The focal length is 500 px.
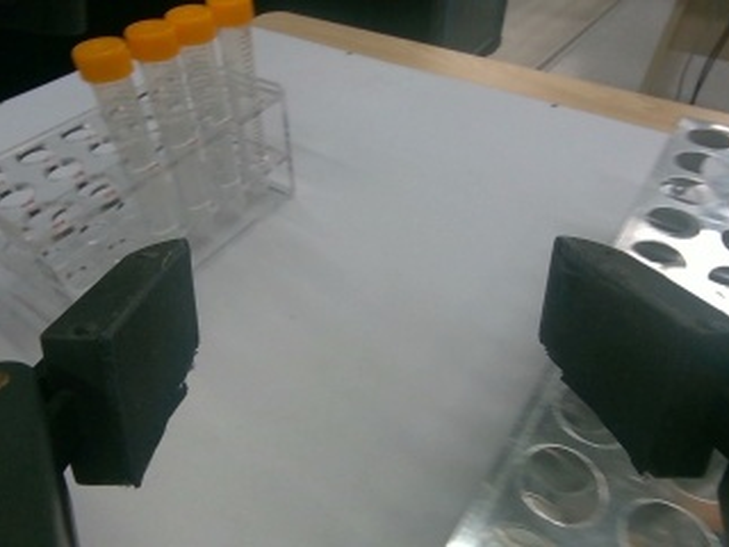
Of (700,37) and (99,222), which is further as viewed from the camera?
(700,37)

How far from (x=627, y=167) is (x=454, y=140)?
4.56 inches

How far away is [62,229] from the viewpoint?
0.632ft

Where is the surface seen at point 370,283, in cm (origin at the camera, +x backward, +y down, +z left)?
(-26.6, 0.5, -0.3)

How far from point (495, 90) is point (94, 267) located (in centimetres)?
34.2

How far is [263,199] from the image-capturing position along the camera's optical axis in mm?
306

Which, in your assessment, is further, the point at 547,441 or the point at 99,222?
the point at 99,222

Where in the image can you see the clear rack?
(115, 188)

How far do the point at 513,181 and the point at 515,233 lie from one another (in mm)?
53

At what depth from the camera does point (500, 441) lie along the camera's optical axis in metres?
0.205

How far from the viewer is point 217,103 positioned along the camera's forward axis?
24.5 cm

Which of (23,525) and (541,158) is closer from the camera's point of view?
(23,525)

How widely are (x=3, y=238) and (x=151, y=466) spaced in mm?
117

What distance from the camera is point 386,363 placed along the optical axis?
0.757 ft

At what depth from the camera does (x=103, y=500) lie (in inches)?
7.31

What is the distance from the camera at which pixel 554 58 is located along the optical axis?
2.112m

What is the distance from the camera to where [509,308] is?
25.4cm

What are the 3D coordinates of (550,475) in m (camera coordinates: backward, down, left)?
(-0.122, 0.049, -0.045)
